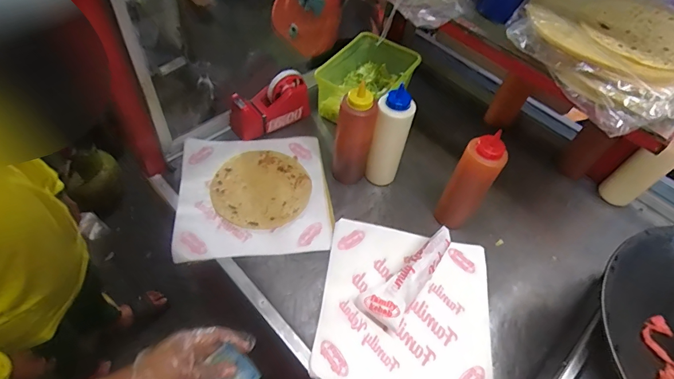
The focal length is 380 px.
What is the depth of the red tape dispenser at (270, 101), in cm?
75.8
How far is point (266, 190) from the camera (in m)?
0.68
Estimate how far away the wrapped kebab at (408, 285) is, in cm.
59.2
